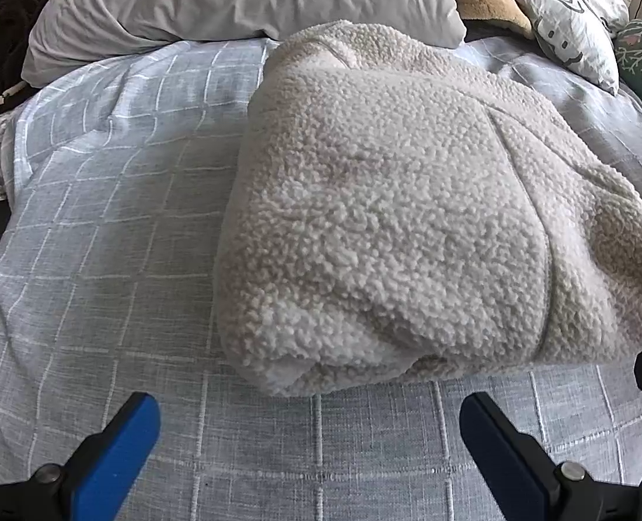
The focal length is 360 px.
1. Between the point at (217, 49) and the checked grey bed cover at (264, 511), which is nearer the lens? Not visible? Then just say "absent".
the checked grey bed cover at (264, 511)
2. The cream fleece garment at (416, 207) is less than 20 centimetres from camera, true? Reply YES or NO. Not visible? Then just say "absent".
YES
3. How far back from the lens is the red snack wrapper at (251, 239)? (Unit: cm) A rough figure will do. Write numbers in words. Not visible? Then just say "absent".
absent
